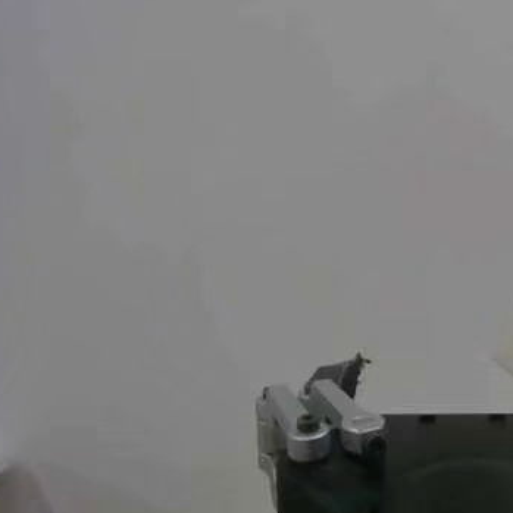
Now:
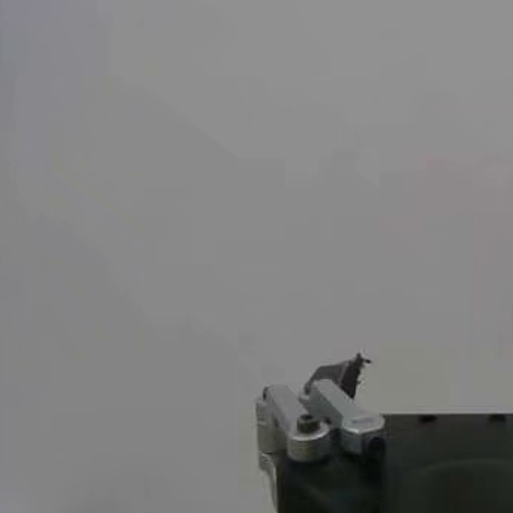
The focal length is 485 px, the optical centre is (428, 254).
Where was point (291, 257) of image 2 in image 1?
[260, 167]
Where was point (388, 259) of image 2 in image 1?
[360, 166]
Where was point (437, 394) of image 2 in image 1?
[413, 299]
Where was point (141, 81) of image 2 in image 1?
out of view
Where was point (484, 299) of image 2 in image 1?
[458, 204]
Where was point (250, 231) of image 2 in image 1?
[215, 141]
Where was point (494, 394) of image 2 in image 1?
[470, 297]
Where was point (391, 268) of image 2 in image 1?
[363, 175]
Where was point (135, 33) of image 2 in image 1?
out of view
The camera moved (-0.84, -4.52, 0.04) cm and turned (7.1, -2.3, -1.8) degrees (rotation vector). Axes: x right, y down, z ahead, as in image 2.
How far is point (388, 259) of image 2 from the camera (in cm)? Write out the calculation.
In image 1: (360, 166)
Lens distortion: small
Corrected for the turn = (360, 166) rotated by (-7.1, 2.3, 1.8) degrees = (382, 226)
Parallax in y = 226 - 259 = -33 px
Pixels from centre = 226 - 254 = -28 px
Depth = (focal length * move down - pixels from centre * move ahead) / parallax = (485 * (-4.52) - (-28) * 0.04) / (-33) = (-2192.2 - (-1.12)) / (-33) = -2191.08 / (-33) = 66.4 cm
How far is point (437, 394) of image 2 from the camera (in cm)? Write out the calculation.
In image 1: (413, 299)
Lens distortion: small
Corrected for the turn = (413, 299) rotated by (-7.1, 2.3, 1.8) degrees = (430, 360)
Parallax in y = 360 - 394 = -34 px
Pixels from centre = 360 - 254 = 106 px
Depth = (focal length * move down - pixels from centre * move ahead) / parallax = (485 * (-4.52) - 106 * 0.04) / (-34) = (-2192.2 - 4.24) / (-34) = -2196.44 / (-34) = 64.6 cm
